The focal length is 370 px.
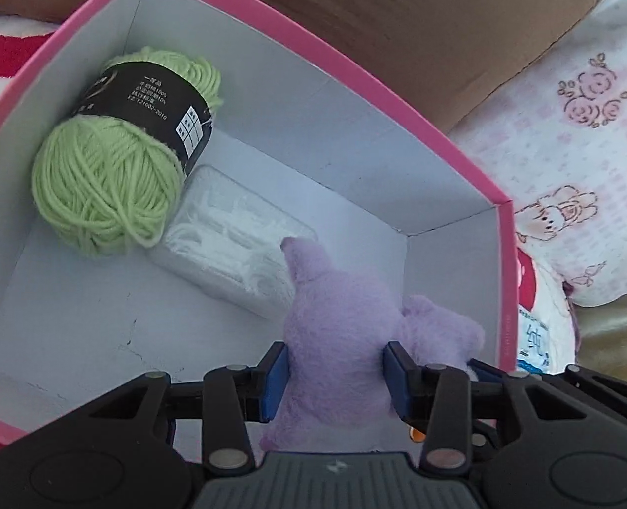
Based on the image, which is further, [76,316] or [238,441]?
[76,316]

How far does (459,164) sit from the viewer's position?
22.8cm

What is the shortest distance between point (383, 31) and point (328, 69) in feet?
0.228

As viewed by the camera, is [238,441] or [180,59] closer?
[238,441]

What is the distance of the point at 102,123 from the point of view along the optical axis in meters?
0.130

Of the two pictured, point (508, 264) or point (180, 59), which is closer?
point (180, 59)

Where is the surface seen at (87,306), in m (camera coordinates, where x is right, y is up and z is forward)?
(-0.123, -0.027, 0.172)

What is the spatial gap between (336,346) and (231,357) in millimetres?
101

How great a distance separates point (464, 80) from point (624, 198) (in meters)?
0.322

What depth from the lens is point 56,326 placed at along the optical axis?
6.28 inches

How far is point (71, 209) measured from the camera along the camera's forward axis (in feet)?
0.420

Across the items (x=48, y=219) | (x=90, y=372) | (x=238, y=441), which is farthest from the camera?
(x=90, y=372)

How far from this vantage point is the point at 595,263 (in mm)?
490

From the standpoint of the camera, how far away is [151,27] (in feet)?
0.530

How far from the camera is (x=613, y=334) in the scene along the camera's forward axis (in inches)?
27.35

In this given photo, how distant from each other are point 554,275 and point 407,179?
444mm

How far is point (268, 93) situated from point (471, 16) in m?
0.152

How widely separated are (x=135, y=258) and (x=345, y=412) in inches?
5.53

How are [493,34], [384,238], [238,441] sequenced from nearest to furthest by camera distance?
1. [238,441]
2. [493,34]
3. [384,238]

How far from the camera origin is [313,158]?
0.258 metres

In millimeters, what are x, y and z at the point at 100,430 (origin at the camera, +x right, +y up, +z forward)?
(-46, -37, 63)

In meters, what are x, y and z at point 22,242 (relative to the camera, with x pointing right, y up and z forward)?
(-0.154, 0.008, 0.151)

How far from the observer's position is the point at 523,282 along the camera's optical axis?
456mm
